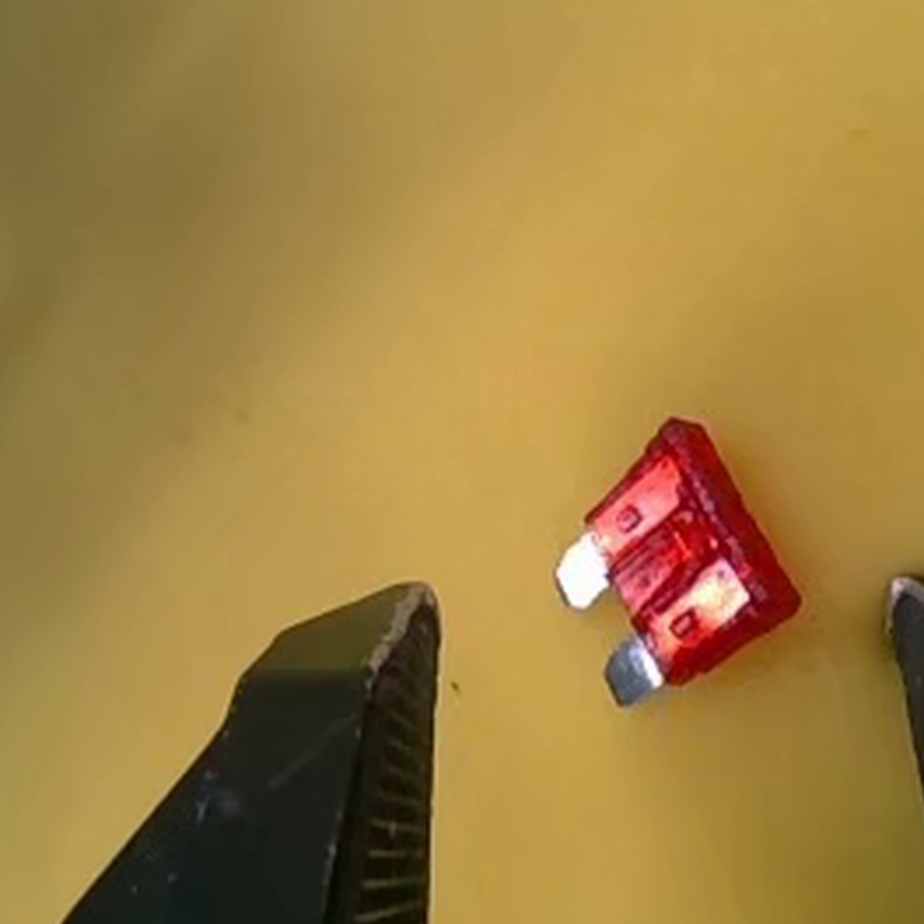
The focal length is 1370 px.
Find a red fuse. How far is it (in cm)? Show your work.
Position in the image: (698, 575)
Edge pixels: (616, 488), (717, 664)
Apparent size = √((717 - 616)² + (664 - 488)²) = 203 px
Actual size ≈ 1.7 cm
Depth = focal length · actual size / apparent size = 1370 · 1.7 / 203 = 11.5 cm
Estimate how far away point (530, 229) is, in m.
0.134
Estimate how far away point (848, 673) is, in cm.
10.4
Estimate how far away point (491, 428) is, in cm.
13.3
